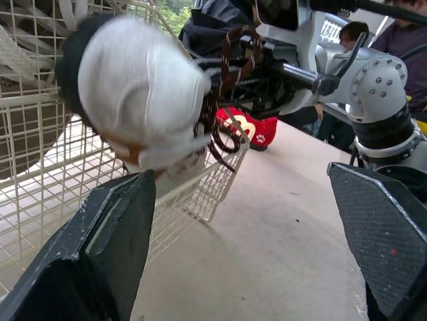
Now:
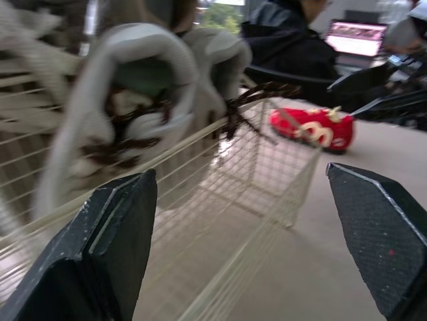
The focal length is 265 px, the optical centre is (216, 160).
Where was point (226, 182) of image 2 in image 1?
hidden
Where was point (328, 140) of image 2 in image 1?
[251, 135]
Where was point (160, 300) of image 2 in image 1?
hidden
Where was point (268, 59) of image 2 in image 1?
[212, 51]
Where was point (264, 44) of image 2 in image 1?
[210, 36]
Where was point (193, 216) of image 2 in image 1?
hidden
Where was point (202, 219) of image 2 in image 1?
hidden
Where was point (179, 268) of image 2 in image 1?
hidden
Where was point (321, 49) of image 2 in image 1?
hidden
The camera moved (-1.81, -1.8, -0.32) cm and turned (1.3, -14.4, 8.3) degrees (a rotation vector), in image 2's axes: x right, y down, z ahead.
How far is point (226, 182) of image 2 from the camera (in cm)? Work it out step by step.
Same point in image 1: hidden, so can't triangulate
Depth by eye ≈ 35.1 cm
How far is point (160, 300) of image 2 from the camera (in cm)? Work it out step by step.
Same point in image 1: hidden, so can't triangulate
Depth by eye ≈ 21.0 cm
